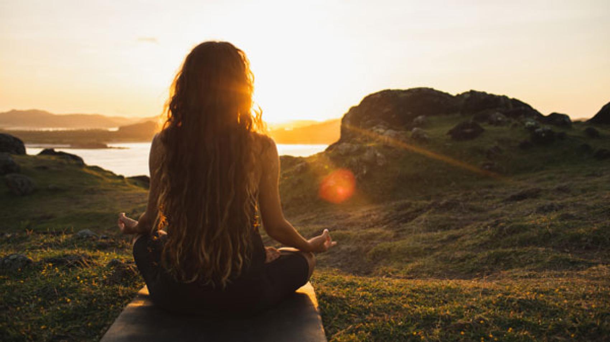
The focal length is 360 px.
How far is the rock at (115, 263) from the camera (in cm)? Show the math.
Edges: (107, 263), (125, 263)
True span ≈ 28.8 cm
Span in the image = 125 - 107 = 18 px
Depth = focal length × true span / span in the image = 360 × 28.8 / 18 = 576.0 cm
